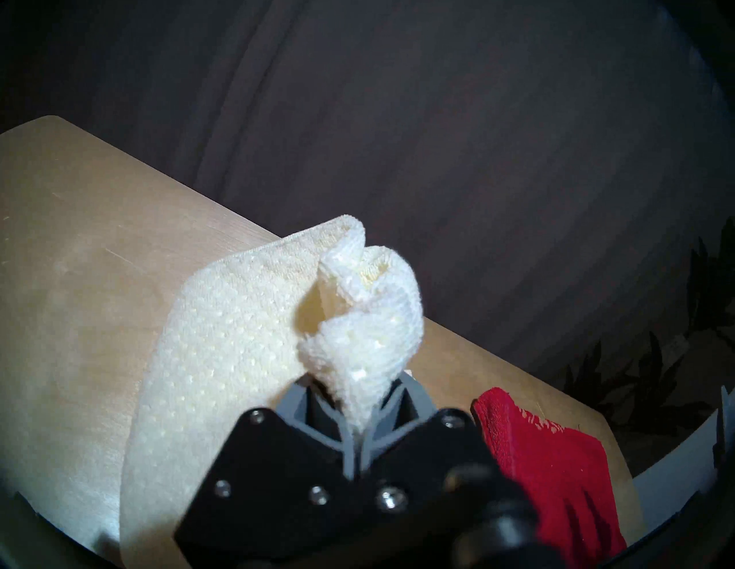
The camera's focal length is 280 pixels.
Query: Distance of the surface at column 382, row 142 from the lens in centimetres? Just the number.
Result: 77
Query: Distance of the surface at column 195, row 208 from the lens in centimetres? Just the number.
Result: 30
Query: Distance of the surface at column 496, row 94 from the lens in centimetres? Just the number.
Result: 67
Query: Distance of the surface at column 505, row 394 from the lens in centimetres? Just the number.
Result: 31
Query: Distance of the surface at column 131, row 214 from the lens in centimetres? Just the number.
Result: 24
